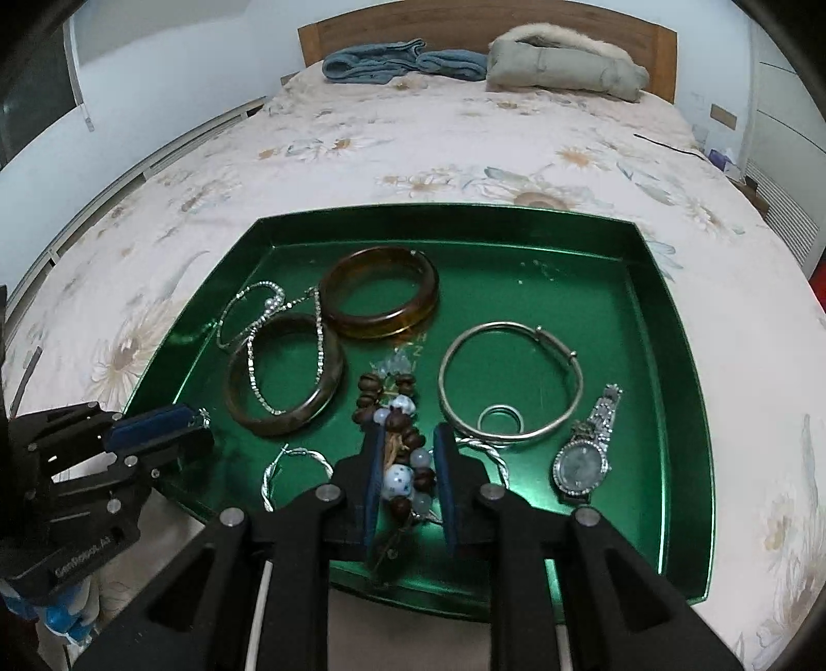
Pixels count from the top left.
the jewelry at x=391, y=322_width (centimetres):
6.9
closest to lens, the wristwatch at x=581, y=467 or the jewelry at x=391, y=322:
wristwatch
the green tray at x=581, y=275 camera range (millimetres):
182
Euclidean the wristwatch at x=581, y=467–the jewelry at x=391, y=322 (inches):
4.5
